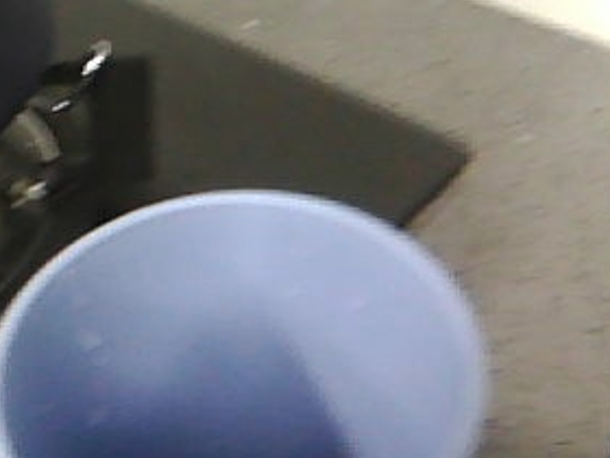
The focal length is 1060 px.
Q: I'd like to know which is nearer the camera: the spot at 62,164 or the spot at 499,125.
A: The spot at 62,164
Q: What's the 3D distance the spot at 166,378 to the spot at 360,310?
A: Roughly 4.4 centimetres
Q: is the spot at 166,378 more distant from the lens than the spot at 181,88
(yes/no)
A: No
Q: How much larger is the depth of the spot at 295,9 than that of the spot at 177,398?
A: Roughly 24.3 centimetres
